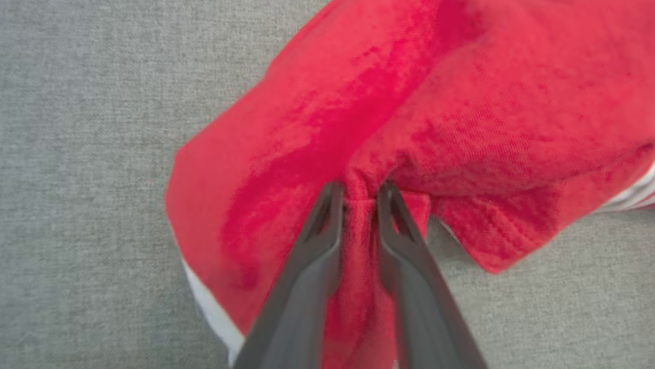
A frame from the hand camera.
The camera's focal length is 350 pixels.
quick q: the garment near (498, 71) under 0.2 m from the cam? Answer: Yes
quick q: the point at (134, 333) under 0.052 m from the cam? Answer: No
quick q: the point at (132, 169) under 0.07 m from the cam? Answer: No
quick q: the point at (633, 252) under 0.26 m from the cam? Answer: Yes
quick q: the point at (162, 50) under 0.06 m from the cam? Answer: No
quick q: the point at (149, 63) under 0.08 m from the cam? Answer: No
